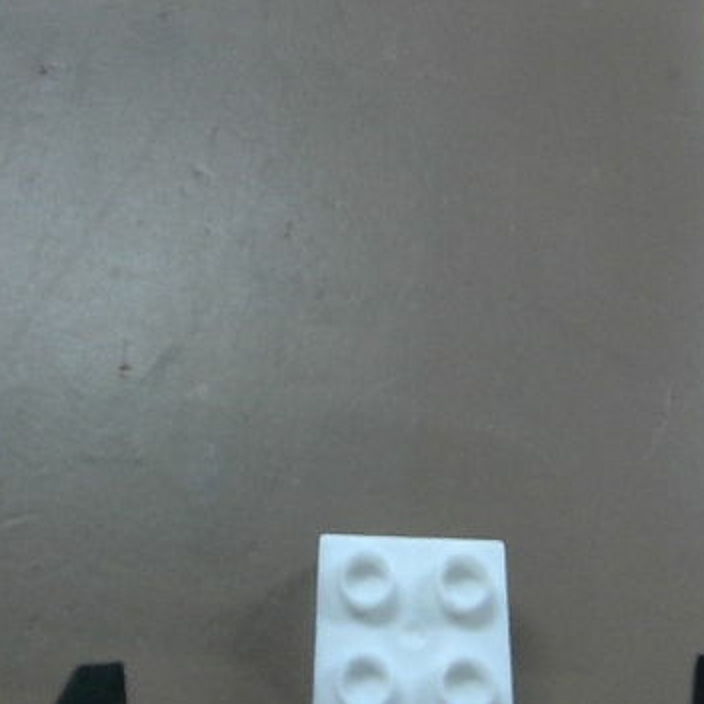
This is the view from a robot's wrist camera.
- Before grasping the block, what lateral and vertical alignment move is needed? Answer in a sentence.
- For the TCP to aim directly at the block, the required in-plane correction is 0.1 cm right and 0.7 cm up.
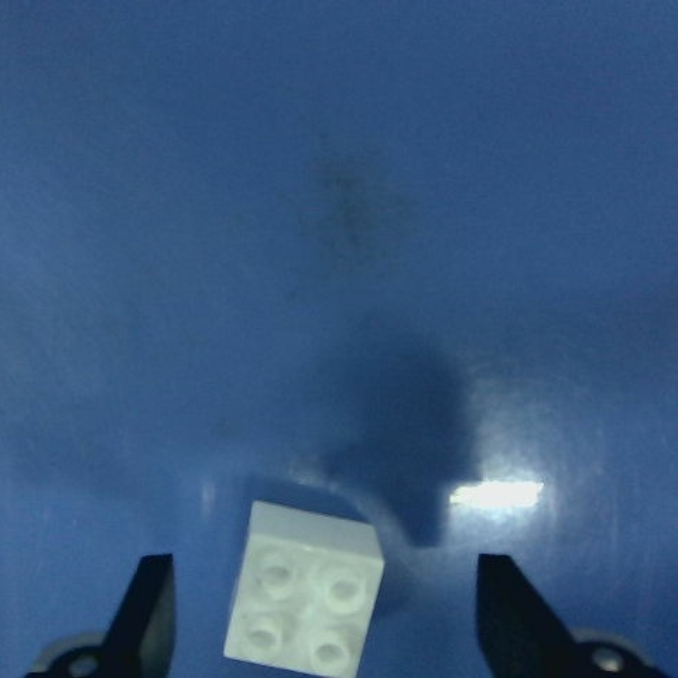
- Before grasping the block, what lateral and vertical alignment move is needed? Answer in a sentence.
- For the TCP to aim directly at the block, the required in-plane correction is 0.5 cm left and 0.3 cm up.
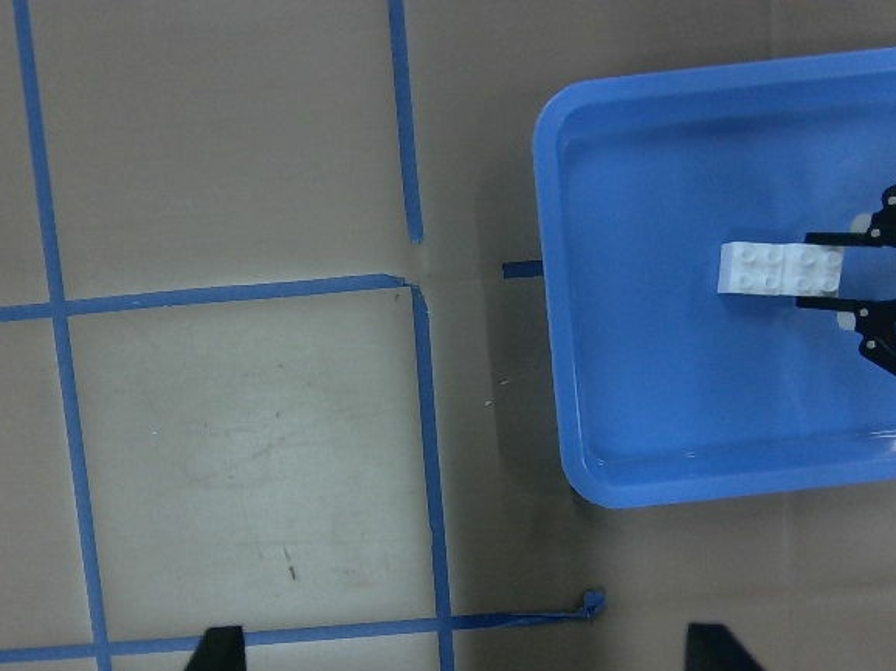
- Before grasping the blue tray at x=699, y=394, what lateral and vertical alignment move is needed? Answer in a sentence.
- For the TCP to aim directly at the blue tray, the required in-plane correction is 17.7 cm right and 0.8 cm up.
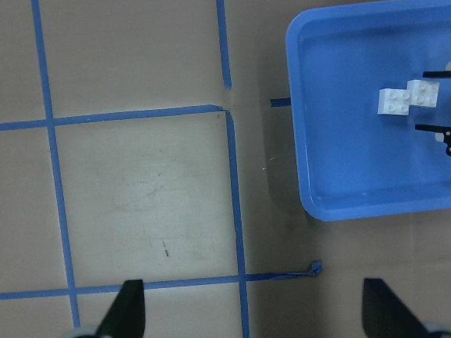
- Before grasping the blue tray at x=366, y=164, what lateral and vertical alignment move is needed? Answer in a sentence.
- For the TCP to aim directly at the blue tray, the required in-plane correction is 17.3 cm right and 0.8 cm up.
